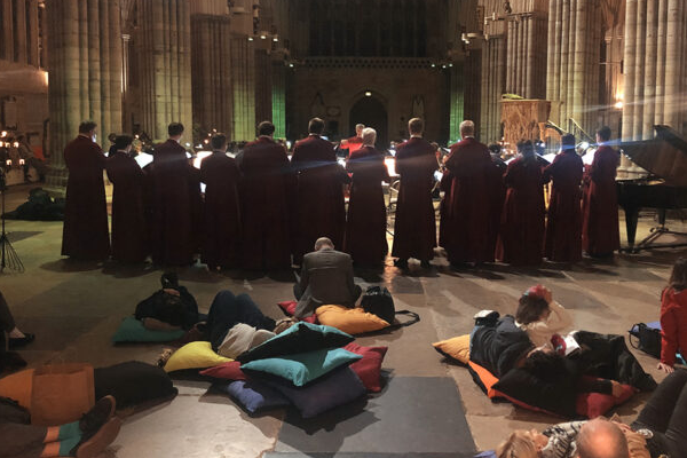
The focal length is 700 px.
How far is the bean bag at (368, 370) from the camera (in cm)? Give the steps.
Opposite edges: (372, 346), (372, 393)
Actual size ≈ 32.4 cm
Size in the image = 393 - 346 = 47 px
Depth = focal length * actual size / size in the image = 700 * 32.4 / 47 = 482.6 cm
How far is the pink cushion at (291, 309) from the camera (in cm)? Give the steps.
Opposite edges: (277, 306), (315, 311)
Actual size ≈ 36.0 cm
Size in the image = sqrt((315 - 277)^2 + (311 - 306)^2) = 38 px
Depth = focal length * actual size / size in the image = 700 * 36.0 / 38 = 663.2 cm
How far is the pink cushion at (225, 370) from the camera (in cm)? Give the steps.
Opposite edges: (199, 373), (244, 373)
Actual size ≈ 31.2 cm
Size in the image = 244 - 199 = 45 px
Depth = focal length * actual size / size in the image = 700 * 31.2 / 45 = 485.3 cm
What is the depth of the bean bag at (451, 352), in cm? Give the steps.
Opposite edges: (432, 345), (469, 345)
Actual size ≈ 28.5 cm
Size in the image = 469 - 432 = 37 px
Depth = focal length * actual size / size in the image = 700 * 28.5 / 37 = 539.2 cm
